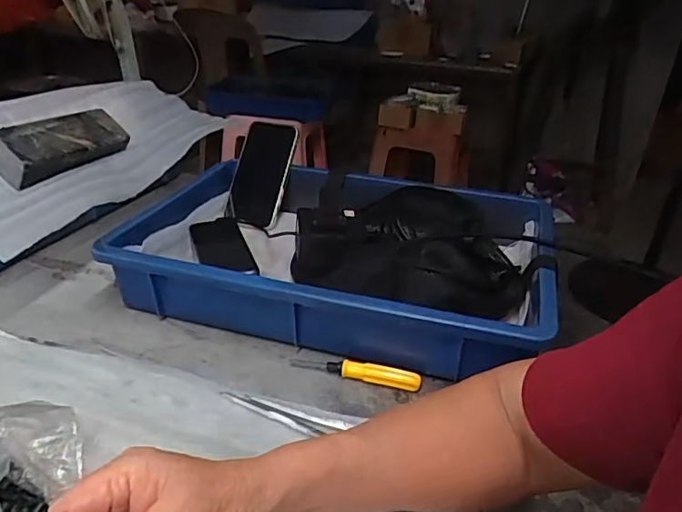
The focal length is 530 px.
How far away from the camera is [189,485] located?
26.8 centimetres

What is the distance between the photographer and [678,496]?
239 millimetres

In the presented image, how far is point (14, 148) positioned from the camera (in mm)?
594

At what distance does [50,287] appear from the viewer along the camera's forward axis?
1.931ft

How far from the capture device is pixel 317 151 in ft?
5.886

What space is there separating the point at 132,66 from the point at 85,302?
1.707 meters

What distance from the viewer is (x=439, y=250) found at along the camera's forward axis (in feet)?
1.612

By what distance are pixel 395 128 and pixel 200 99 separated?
0.898 m

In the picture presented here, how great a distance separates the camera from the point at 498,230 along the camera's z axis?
637 mm

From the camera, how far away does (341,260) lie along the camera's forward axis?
1.896 feet

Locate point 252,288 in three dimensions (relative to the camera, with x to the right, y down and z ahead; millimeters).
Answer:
(-77, 28, 469)

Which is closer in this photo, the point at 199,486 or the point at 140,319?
the point at 199,486

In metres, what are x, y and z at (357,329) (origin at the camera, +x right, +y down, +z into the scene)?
(0.014, 0.064, 0.464)

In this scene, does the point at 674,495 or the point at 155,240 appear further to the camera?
the point at 155,240

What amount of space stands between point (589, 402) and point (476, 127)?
161.2cm

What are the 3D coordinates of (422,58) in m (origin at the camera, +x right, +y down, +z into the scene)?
(0.301, -0.723, 1.961)

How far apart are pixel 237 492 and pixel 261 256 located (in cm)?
38.3

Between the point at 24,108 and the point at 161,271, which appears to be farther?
the point at 24,108

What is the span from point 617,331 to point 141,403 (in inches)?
13.70

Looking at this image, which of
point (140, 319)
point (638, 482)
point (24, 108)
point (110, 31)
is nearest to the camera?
point (638, 482)

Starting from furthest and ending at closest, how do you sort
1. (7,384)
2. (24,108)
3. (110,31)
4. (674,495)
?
1. (110,31)
2. (24,108)
3. (7,384)
4. (674,495)

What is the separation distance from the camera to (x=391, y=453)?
326 millimetres

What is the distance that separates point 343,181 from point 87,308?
328mm
